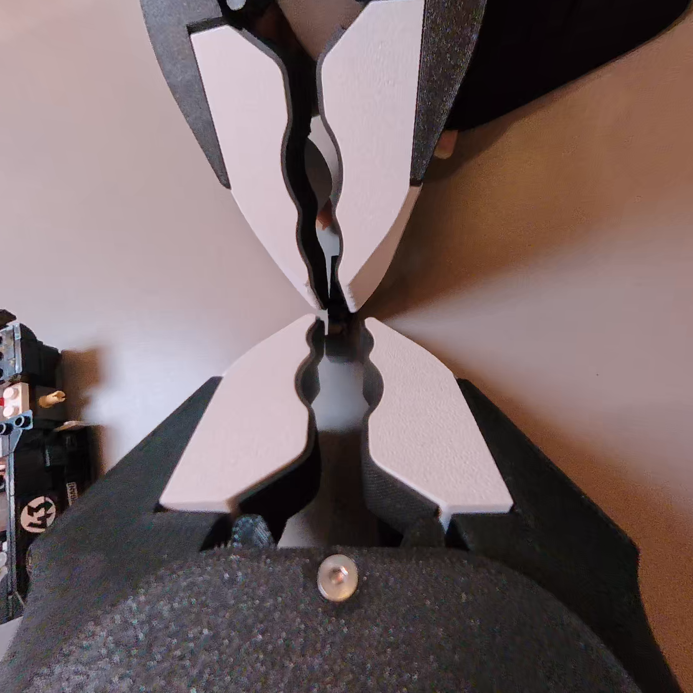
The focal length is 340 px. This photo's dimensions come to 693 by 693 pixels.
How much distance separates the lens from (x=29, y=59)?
25.1 cm

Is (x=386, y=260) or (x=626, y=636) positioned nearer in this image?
(x=626, y=636)

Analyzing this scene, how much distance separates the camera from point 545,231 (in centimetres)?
15.4

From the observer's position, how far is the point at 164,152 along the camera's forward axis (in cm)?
20.3

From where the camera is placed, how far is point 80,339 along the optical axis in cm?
17.4

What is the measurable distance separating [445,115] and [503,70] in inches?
4.48

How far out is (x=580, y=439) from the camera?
5.05 inches

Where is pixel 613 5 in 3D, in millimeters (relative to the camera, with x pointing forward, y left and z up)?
(162, -128, 163)

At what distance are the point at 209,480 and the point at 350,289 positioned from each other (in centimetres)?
8.2

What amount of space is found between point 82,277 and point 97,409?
7.7cm

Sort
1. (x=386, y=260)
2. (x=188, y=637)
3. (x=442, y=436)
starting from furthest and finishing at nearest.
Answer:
(x=386, y=260) → (x=442, y=436) → (x=188, y=637)

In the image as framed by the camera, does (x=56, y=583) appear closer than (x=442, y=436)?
Yes

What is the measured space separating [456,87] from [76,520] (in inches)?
4.96

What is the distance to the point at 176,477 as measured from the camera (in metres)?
0.066

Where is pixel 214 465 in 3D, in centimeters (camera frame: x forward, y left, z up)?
(6.9, 2.7, -2.5)

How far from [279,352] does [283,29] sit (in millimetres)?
103

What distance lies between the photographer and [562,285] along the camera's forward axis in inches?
5.74

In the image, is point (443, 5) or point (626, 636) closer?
point (626, 636)

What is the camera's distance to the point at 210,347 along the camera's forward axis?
0.162m

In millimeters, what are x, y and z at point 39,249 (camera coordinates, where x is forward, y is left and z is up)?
(195, 180, 56)

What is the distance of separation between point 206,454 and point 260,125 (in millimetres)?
96

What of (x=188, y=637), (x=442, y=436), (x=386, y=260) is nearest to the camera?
(x=188, y=637)

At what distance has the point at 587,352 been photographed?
5.38 inches
